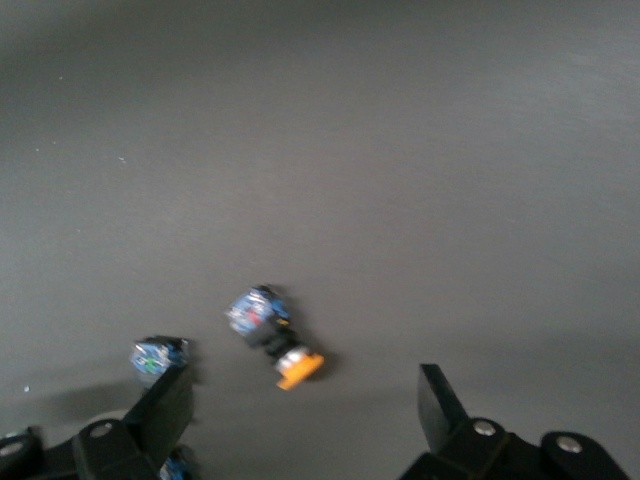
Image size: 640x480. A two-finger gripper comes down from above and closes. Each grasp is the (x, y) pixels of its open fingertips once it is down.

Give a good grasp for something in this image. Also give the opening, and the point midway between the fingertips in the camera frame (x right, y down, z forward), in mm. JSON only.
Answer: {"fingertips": [[255, 353], [303, 311]], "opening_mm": 56, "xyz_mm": [-36, 75, 317]}

